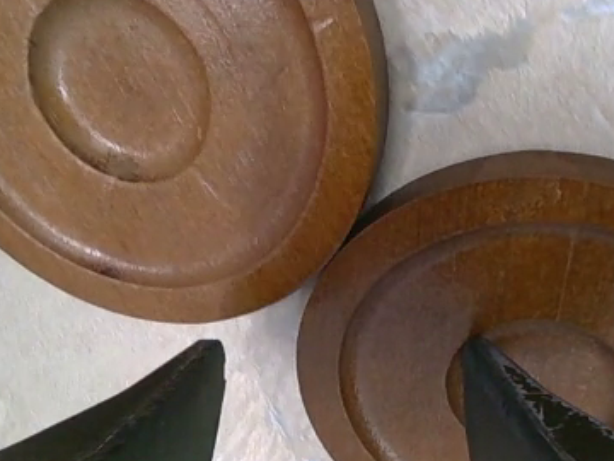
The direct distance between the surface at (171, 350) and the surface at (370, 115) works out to 0.094 m.
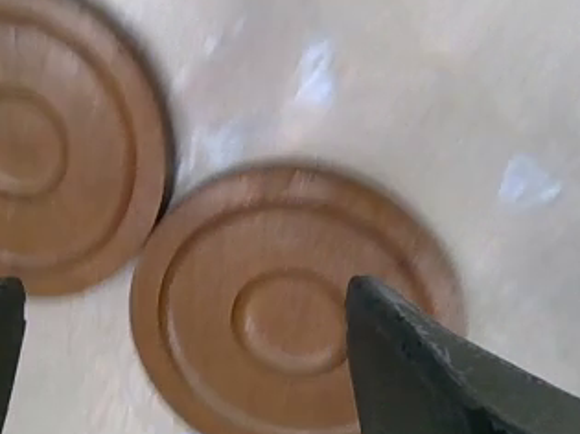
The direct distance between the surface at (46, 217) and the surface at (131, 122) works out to 0.048 m.
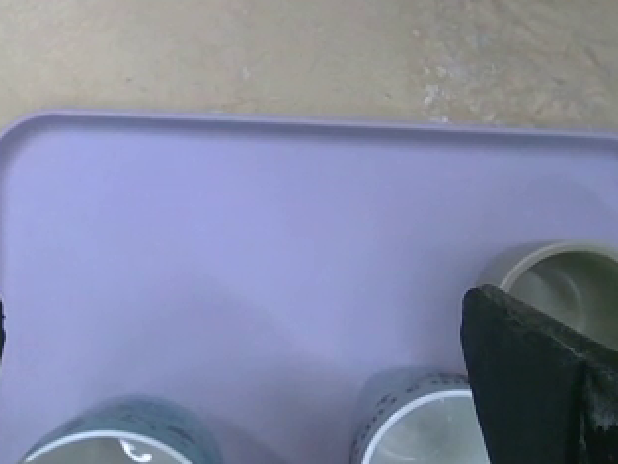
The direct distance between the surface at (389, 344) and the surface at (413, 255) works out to 0.041 m.
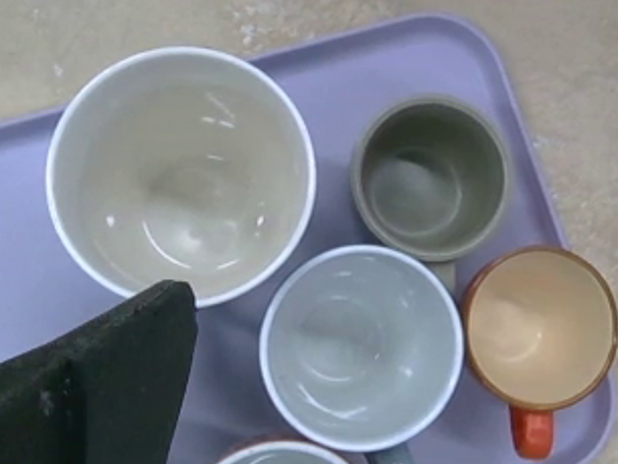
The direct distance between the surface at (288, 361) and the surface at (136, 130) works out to 0.107 m.
